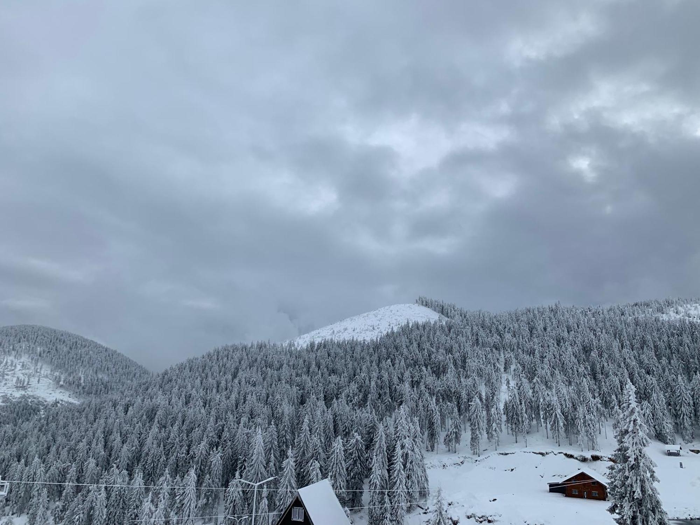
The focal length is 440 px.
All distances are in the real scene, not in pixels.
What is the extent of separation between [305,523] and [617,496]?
29780mm

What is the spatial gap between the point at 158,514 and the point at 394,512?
41.2 meters

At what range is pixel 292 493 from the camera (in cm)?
7156

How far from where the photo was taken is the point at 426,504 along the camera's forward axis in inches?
3031

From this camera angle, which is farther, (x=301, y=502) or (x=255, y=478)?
(x=255, y=478)

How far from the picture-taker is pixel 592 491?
74.5 metres

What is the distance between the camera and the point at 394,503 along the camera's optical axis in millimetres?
67188

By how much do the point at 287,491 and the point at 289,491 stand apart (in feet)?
1.36

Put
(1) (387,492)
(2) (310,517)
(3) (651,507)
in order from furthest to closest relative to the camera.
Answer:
(1) (387,492) → (2) (310,517) → (3) (651,507)

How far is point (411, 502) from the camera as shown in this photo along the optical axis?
7400cm

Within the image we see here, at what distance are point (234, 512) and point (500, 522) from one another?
4353 cm

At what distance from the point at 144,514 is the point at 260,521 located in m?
21.3

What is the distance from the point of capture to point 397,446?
7469 centimetres

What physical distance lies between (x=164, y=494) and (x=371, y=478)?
3799 centimetres

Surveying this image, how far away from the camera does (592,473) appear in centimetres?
7588

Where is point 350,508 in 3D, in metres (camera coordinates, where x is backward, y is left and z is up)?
(-77.44, -0.15, -43.46)

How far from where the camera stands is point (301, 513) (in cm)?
4672

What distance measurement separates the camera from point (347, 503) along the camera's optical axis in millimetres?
77875

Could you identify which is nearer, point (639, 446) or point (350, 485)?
point (639, 446)

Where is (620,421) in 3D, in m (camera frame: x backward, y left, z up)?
(-36.88, -22.70, -13.34)

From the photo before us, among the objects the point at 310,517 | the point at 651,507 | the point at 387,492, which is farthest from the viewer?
the point at 387,492

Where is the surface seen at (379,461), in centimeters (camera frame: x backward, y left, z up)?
(-7388, -504, -3345)

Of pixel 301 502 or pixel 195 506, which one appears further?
pixel 195 506
